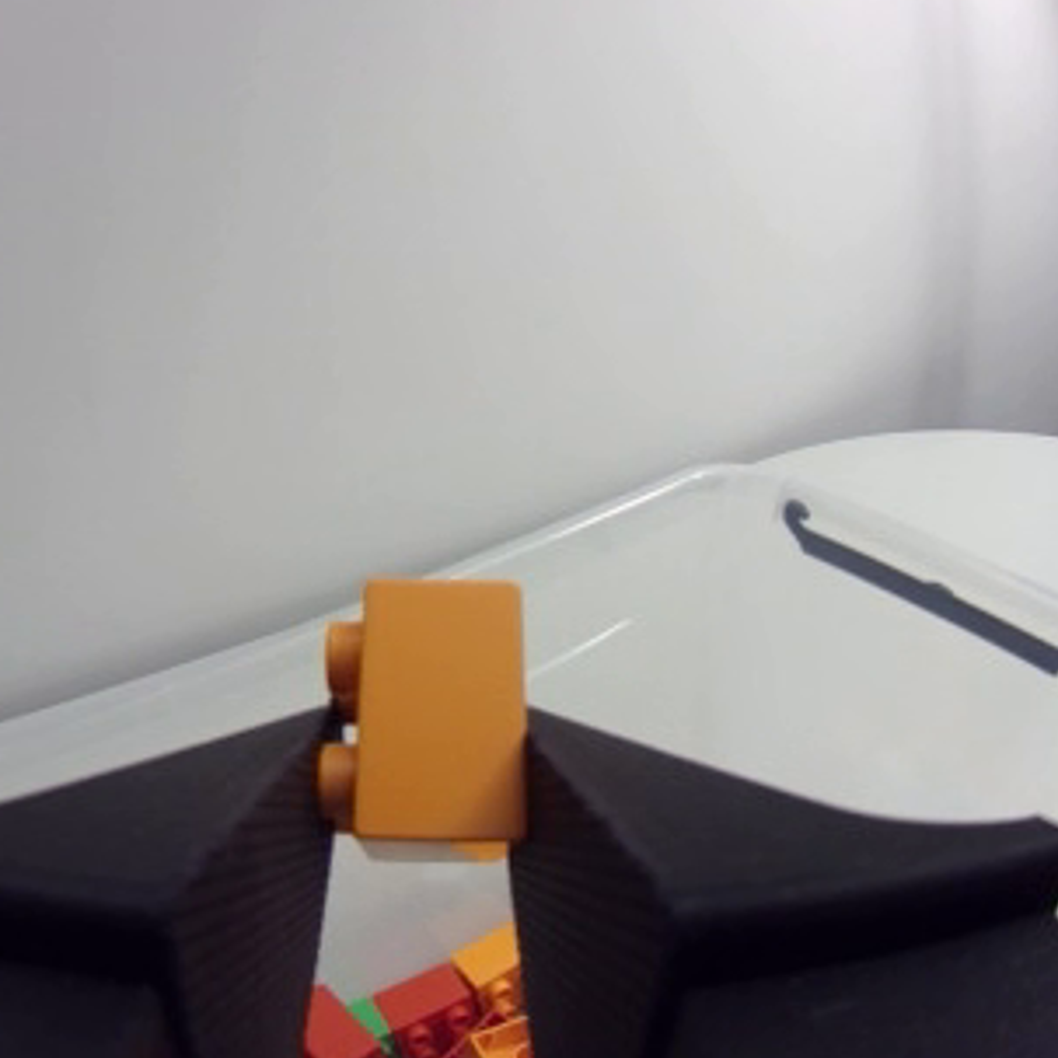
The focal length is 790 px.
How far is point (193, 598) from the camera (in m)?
0.511
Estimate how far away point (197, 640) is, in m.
0.523
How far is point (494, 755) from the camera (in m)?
0.092
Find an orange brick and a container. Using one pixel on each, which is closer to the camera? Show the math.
Orange brick: pixel (441, 714), depth ≈ 9.4 cm
Container: pixel (975, 626), depth ≈ 19.8 cm
Comparison: 9.4 < 19.8
Closer to the camera: orange brick
